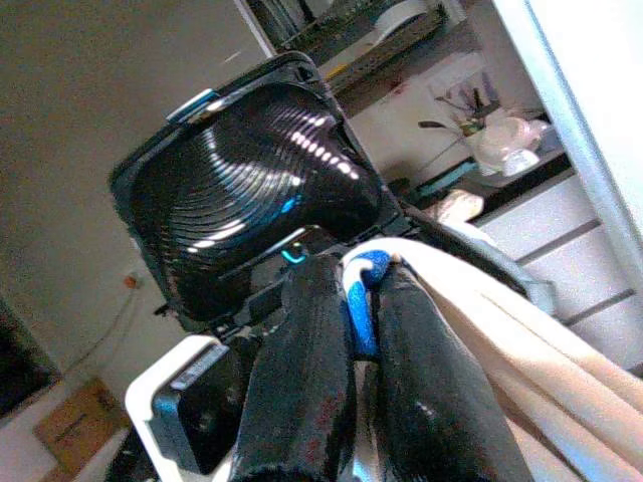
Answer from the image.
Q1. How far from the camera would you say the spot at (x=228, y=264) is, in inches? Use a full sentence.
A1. Looking through the camera, the spot at (x=228, y=264) is about 29.4 inches away.

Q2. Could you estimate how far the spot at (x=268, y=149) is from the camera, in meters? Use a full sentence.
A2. The distance from the camera to the spot at (x=268, y=149) is 0.694 meters.

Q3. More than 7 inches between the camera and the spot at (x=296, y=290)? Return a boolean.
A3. false

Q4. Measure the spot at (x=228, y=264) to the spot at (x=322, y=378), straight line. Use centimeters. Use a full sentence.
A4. The spot at (x=228, y=264) and the spot at (x=322, y=378) sit about 70.7 centimeters from each other.

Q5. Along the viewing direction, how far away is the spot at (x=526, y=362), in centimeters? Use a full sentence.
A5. The camera is separated from the spot at (x=526, y=362) by 8.7 centimeters.

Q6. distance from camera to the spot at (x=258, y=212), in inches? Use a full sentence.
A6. The spot at (x=258, y=212) appears at a camera distance of 28.1 inches.

